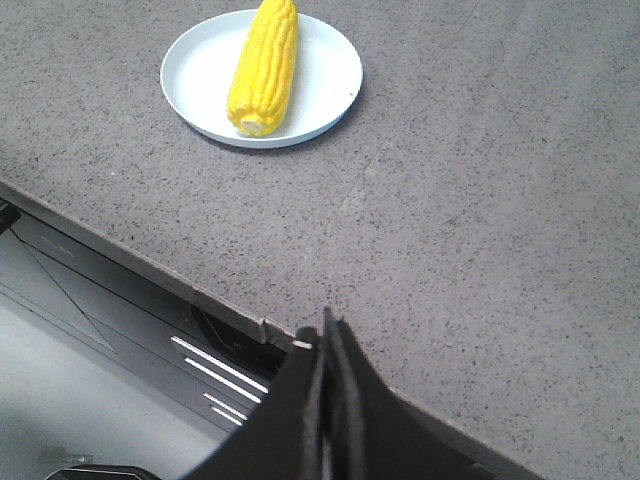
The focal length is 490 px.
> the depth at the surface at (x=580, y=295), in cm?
approximately 35.7 cm
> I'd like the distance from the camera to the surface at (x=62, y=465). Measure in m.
approximately 1.023 m
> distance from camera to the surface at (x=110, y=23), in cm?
approximately 51.9 cm
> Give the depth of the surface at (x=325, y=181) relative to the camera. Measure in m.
approximately 0.410 m
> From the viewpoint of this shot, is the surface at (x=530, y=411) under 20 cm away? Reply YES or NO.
NO
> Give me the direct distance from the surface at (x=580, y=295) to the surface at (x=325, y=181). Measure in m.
approximately 0.209 m
